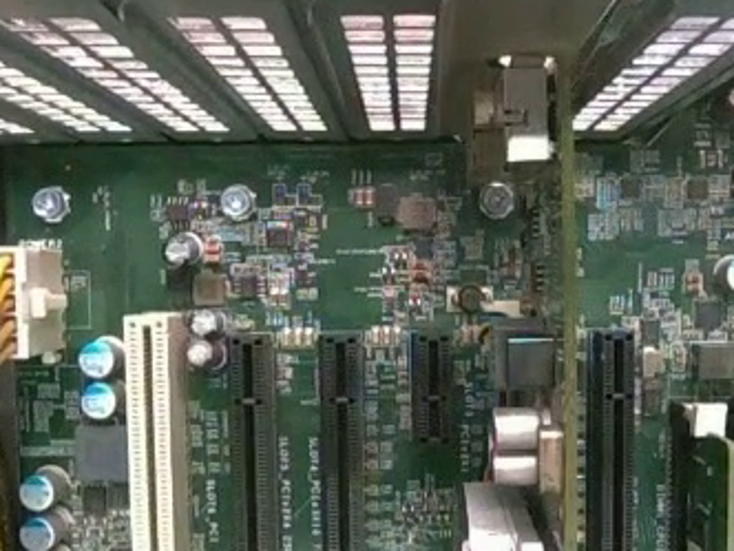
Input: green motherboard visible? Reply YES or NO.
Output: YES
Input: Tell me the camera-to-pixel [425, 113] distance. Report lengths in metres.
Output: about 0.170 m
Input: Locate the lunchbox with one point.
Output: not in this picture
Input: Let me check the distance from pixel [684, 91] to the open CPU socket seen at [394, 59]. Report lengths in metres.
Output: no open CPU socket in this image
